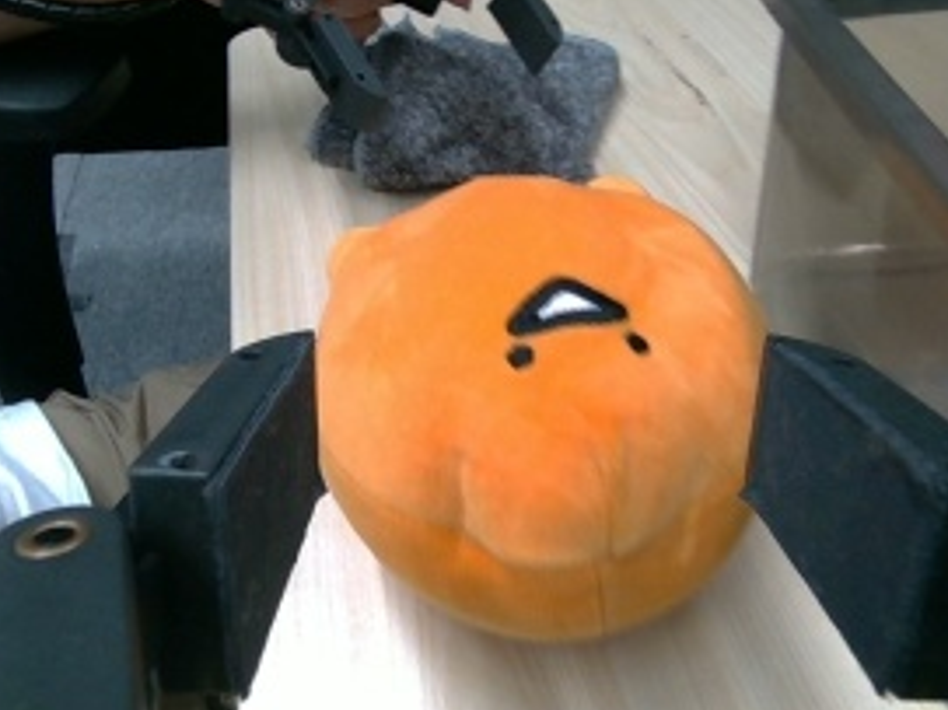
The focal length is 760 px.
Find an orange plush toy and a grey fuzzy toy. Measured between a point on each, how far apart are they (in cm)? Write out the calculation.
Orange plush toy: pixel (540, 334), depth ≈ 16.8 cm
Grey fuzzy toy: pixel (480, 120), depth ≈ 35.9 cm
Difference in the image plane ≈ 10.0 cm
Depth difference = 35.9 - 16.8 = 19.1 cm
Straight-line distance = √(difference in the image plane² + depth difference²) = √(10.0² + 19.1²) = 21.6 cm
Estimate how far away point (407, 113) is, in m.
0.367
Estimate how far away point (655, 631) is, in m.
0.220
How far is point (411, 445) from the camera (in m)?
0.171
